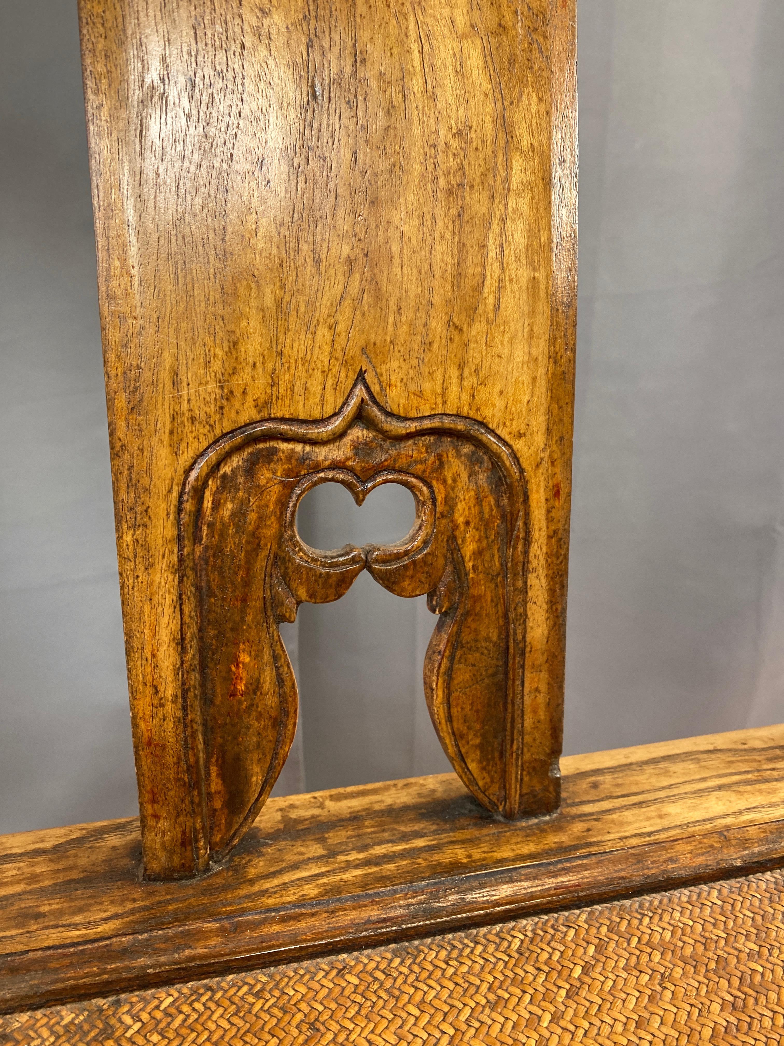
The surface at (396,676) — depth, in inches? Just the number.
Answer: 20.8
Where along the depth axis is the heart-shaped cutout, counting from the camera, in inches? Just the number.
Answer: 19.6
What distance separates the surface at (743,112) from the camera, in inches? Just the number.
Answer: 18.9
